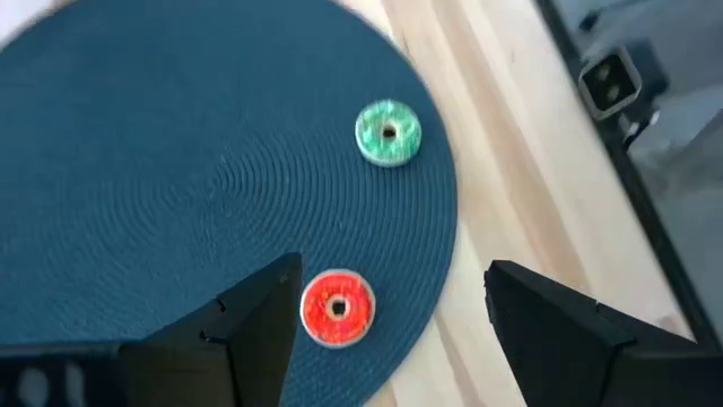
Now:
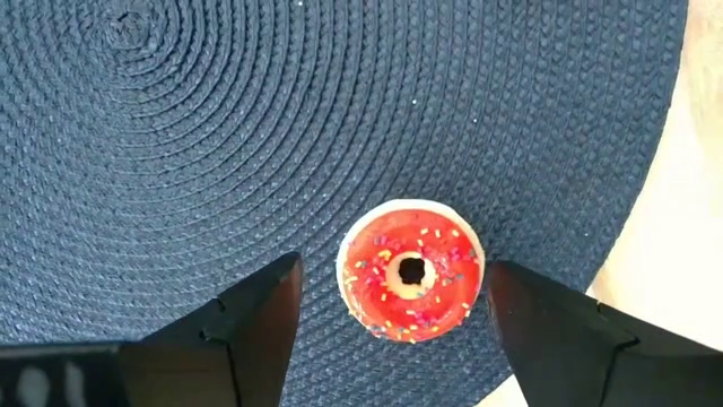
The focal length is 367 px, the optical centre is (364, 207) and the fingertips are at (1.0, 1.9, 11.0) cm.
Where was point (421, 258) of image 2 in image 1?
[343, 299]
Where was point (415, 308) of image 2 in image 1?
[340, 324]
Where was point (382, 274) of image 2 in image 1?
[323, 306]
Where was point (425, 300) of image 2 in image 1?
[345, 321]
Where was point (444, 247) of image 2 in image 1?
[355, 294]
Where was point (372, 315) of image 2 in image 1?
[317, 329]
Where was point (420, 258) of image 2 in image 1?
[343, 300]
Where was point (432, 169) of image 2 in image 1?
[349, 258]
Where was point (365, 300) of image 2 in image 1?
[314, 320]
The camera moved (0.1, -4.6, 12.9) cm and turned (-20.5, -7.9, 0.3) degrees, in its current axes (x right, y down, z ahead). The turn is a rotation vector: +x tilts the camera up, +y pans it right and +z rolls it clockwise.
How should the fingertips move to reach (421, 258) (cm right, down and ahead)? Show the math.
Match in image 1: (343, 299)
Lens distortion: small
Without the rotation = (343, 299) rotated by (20.5, 7.9, -0.3) degrees = (394, 165)
Parallax in y = 165 − 258 = -93 px
Pixels from centre = 165 − 207 = -42 px
Depth = (focal length × move down − pixels from centre × move ahead) / parallax = (367 × (-4.6) − (-42) × 12.9) / (-93) = (-1688.2 − (-541.8)) / (-93) = -1146.4 / (-93) = 12.3 cm
Right of the camera = (x − centre x) × depth / focal length = (421 − 364) × 12.3 / 367 = 1.9 cm
Down from the camera = (y − centre y) × depth / focal length = (258 − 207) × 12.3 / 367 = 1.7 cm
Offset = (right, down, depth) − fingertips = (1.9, 1.7, 12.3) − (1.0, 1.9, 11.0) = (0.9, -0.2, 1.3) cm
Would the fingertips close on that exact spot? maybe
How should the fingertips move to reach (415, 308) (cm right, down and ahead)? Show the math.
Match in image 1: (340, 324)
Lens distortion: small
Without the rotation = (340, 324) rotated by (20.5, 7.9, -0.3) degrees = (391, 189)
Parallax in y = 189 − 308 = -119 px
Pixels from centre = 189 − 207 = -18 px
Depth = (focal length × move down − pixels from centre × move ahead) / parallax = (367 × (-4.6) − (-18) × 12.9) / (-119) = (-1688.2 − (-232.2)) / (-119) = -1456 / (-119) = 12.2 cm
Right of the camera = (x − centre x) × depth / focal length = (415 − 364) × 12.2 / 367 = 1.7 cm
Down from the camera = (y − centre y) × depth / focal length = (308 − 207) × 12.2 / 367 = 3.4 cm
Offset = (right, down, depth) − fingertips = (1.7, 3.4, 12.2) − (1.0, 1.9, 11.0) = (0.7, 1.5, 1.2) cm
Would the fingertips close on that exact spot? no
